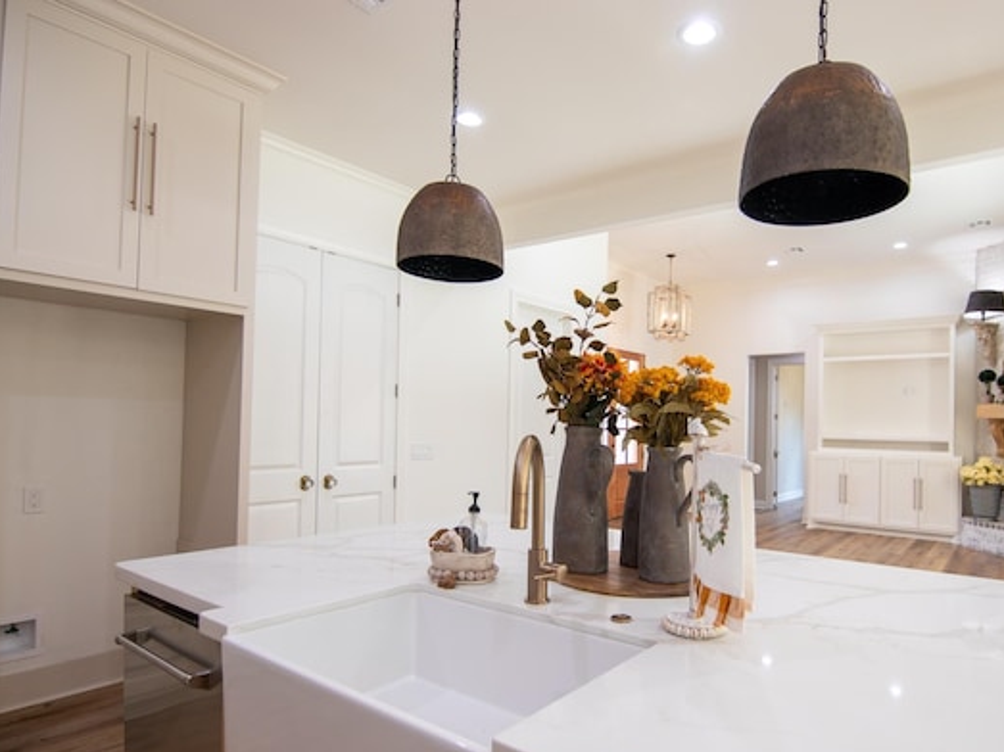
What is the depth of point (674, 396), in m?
1.40
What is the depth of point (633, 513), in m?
1.61
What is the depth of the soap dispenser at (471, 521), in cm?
157.7
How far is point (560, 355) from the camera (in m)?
1.53
